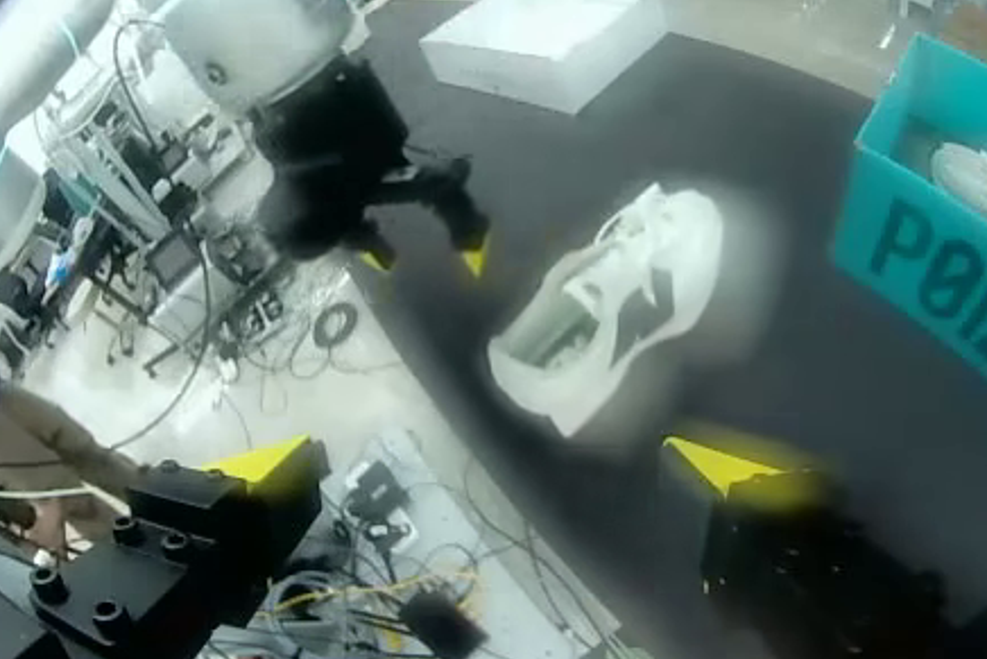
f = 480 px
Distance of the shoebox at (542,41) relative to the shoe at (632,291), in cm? 47.4 centimetres
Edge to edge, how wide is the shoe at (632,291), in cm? 11.6 centimetres
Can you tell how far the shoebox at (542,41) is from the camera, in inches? 27.0 inches
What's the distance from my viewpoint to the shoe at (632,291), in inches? 15.8 inches
